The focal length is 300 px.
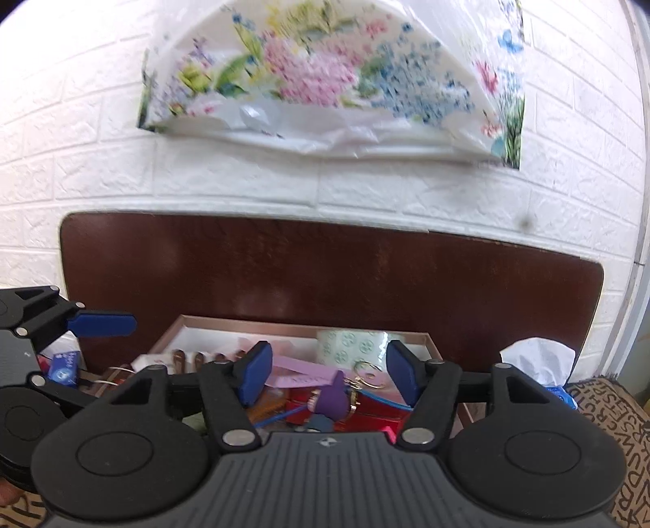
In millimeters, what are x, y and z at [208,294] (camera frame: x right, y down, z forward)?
(-141, 17, 331)

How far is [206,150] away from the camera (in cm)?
30.0

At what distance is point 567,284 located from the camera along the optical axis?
0.35m

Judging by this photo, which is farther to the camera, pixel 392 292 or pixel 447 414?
pixel 392 292

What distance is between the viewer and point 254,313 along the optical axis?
1.119ft

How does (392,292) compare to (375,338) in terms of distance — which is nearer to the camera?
(375,338)

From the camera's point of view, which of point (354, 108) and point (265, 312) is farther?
point (265, 312)

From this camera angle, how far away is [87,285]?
31.8 centimetres

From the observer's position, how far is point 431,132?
28.6cm

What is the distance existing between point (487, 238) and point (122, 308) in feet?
1.55

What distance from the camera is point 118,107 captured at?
265 millimetres

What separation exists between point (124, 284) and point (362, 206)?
0.31 meters

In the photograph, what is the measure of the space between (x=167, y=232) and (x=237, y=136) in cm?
13.3

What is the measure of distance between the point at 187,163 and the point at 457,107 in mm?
299

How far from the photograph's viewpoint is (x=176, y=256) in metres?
0.32

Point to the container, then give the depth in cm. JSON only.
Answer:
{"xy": [284, 330], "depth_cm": 33.7}

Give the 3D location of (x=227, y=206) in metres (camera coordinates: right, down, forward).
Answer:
(-0.117, -0.082, 0.324)

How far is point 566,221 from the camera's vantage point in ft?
1.19
